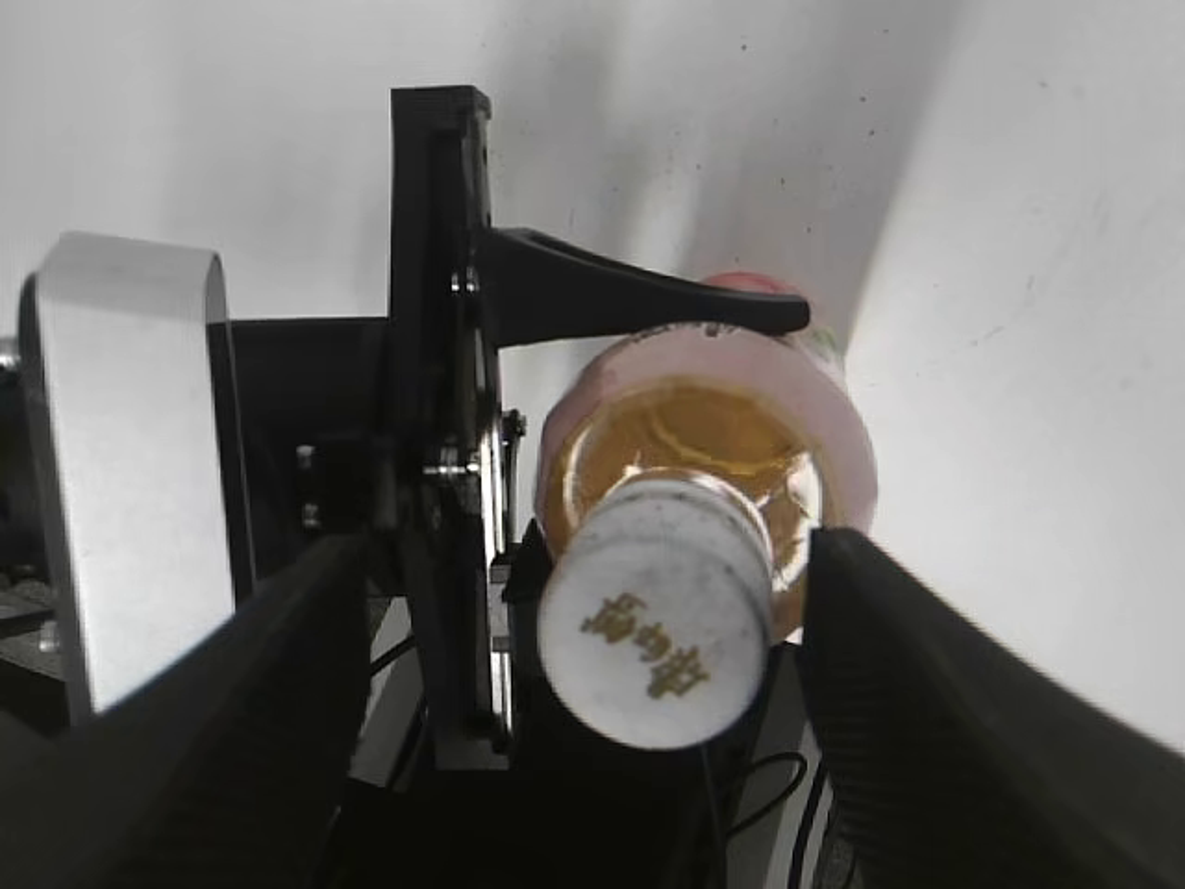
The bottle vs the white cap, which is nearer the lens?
the white cap
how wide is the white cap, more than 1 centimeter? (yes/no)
yes
